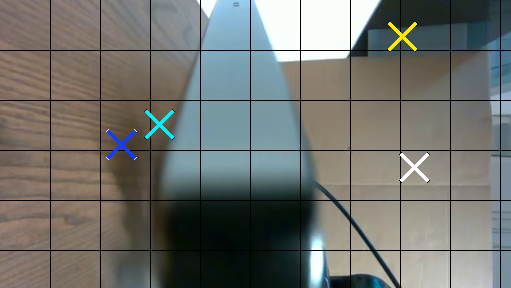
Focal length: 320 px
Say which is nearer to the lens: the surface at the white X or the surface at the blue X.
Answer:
The surface at the blue X
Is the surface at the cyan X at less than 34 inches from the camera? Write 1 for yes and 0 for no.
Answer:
1
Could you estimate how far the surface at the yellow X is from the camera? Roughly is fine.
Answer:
119 inches
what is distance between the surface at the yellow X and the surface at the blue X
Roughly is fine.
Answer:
128 inches
